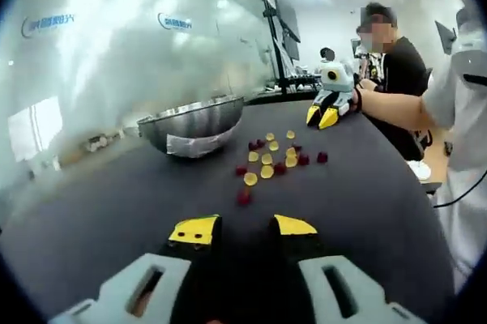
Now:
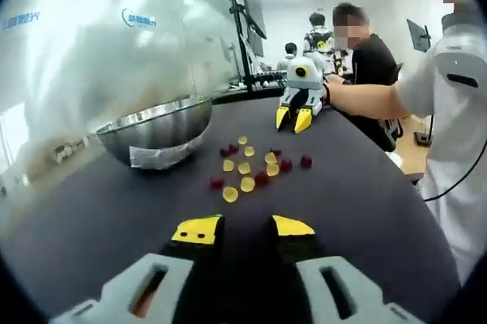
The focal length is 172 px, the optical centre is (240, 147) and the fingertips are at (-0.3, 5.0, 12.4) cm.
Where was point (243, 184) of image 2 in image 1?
[263, 171]
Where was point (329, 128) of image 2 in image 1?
[351, 127]
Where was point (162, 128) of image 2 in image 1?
[197, 120]
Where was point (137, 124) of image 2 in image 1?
[174, 116]
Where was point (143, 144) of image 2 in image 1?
[179, 133]
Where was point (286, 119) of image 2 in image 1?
[316, 116]
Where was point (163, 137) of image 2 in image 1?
[197, 128]
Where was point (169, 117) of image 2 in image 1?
[204, 111]
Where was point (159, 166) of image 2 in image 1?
[192, 154]
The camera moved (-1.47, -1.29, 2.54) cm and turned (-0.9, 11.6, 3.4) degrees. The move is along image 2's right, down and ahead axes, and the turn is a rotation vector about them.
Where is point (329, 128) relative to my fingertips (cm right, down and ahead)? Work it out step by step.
Match in image 1: (351, 127)
Lens distortion: too large to triangulate
Estimated depth ≈ 30.4 cm
Right of the camera ≈ 17.4 cm
Down from the camera ≈ -3.7 cm
Offset = (right, down, depth) - fingertips = (17.4, -3.7, 30.4) - (-0.3, 5.0, 12.4) = (17.7, -8.7, 18.0) cm
Is that point where the fingertips would close? no
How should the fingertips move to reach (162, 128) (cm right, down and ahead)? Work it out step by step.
Match in image 1: (197, 120)
Lens distortion: small
Without the rotation = (197, 120) rotated by (0.9, -11.6, -3.4) degrees = (156, 119)
Disparity in y = 119 - 128 = -9 px, too small to triangulate
Estimated depth ≈ 18.2 cm
Right of the camera ≈ -9.0 cm
Down from the camera ≈ -2.2 cm
Offset = (right, down, depth) - fingertips = (-9.0, -2.2, 18.2) - (-0.3, 5.0, 12.4) = (-8.7, -7.2, 5.8) cm
Is that point where the fingertips would close? no
